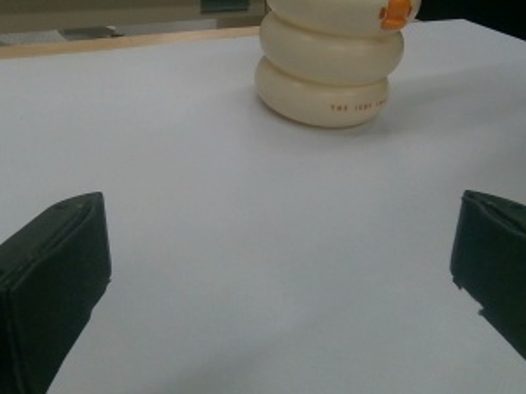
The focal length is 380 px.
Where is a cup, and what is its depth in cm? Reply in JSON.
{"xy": [331, 49], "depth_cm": 23.8}
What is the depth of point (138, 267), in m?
0.166
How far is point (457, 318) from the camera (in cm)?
15.9
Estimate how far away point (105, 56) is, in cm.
35.0
